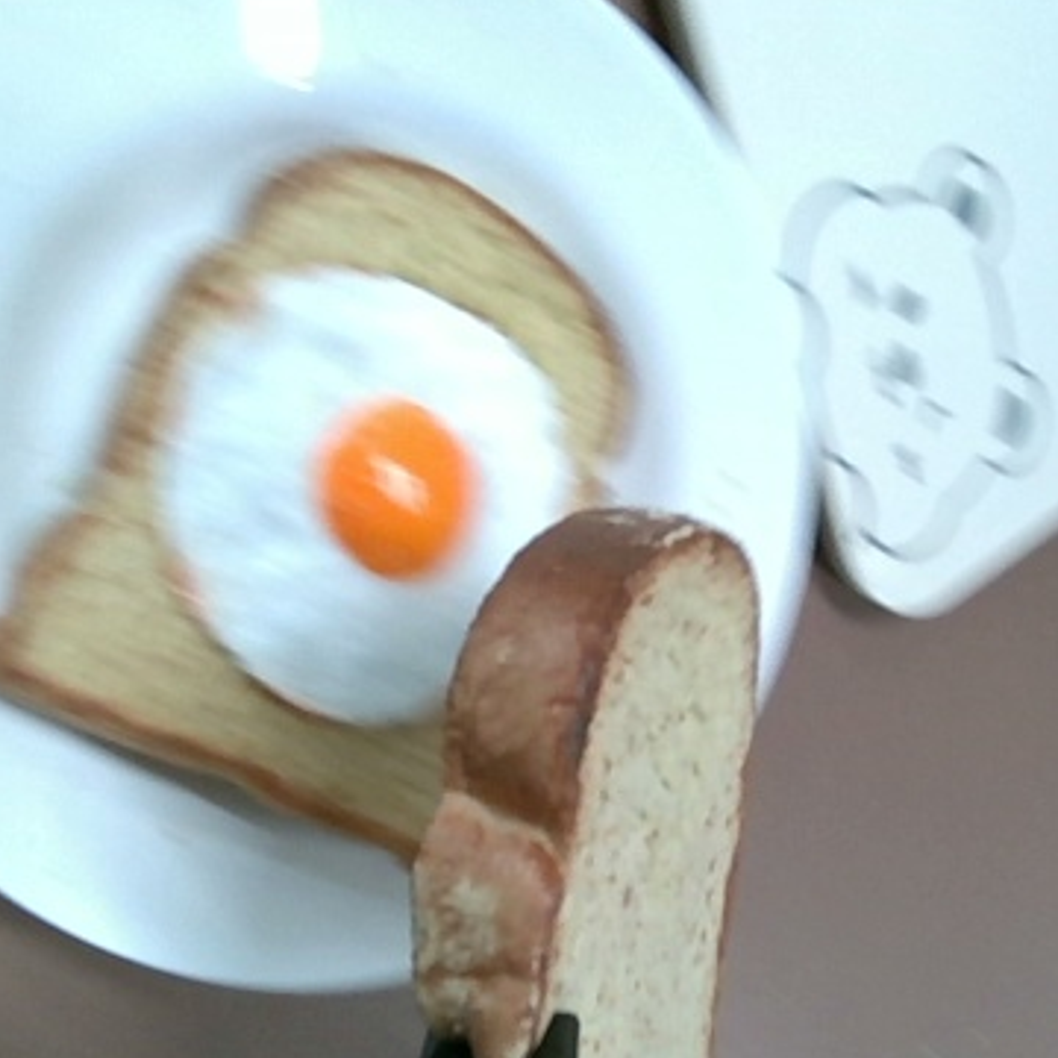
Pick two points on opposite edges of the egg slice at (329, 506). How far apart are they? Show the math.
Physical span ≈ 8.9 cm
Endpoints: (235, 656), (457, 307)
Span in the image = √((457 − 235)² + (656 − 307)²) = 414 px
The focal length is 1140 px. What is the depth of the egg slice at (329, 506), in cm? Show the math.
Distance = focal length × physical span / span in the image = 1140 × 8.9 / 414 = 24.5 cm
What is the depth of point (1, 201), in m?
0.201
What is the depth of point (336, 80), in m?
0.231
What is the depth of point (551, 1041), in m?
0.147
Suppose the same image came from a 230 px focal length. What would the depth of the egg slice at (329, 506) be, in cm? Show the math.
Distance = focal length × physical span / span in the image = 230 × 8.9 / 414 = 4.9 cm
